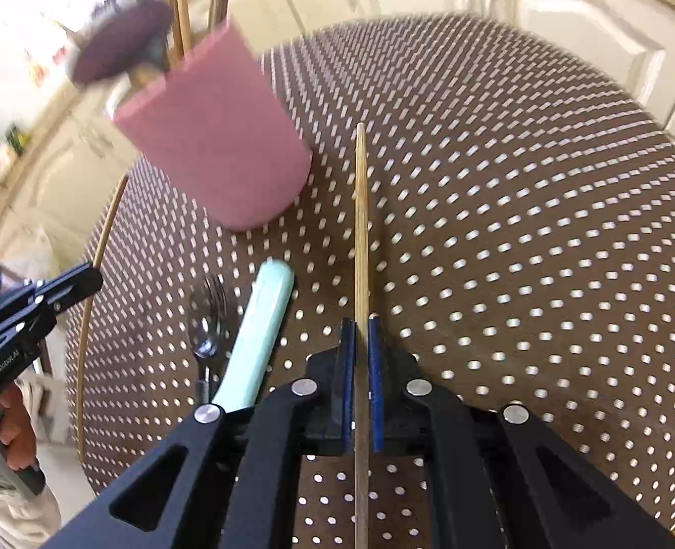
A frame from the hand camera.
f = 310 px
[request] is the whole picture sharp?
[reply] no, parts of it are blurry
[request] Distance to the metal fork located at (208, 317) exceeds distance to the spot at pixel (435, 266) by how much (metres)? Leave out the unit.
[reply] 0.029
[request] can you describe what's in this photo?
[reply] a black gripper holds a thin wooden stick over a round table with a dotted cover, near a pink cup of utensils, a fork and a light blue case, with another gripper at the left.
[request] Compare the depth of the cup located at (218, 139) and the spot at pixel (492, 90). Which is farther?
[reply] spot at pixel (492, 90)
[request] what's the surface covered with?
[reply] a dark brown cloth with white dots
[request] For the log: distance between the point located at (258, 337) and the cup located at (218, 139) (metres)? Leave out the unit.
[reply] 0.093
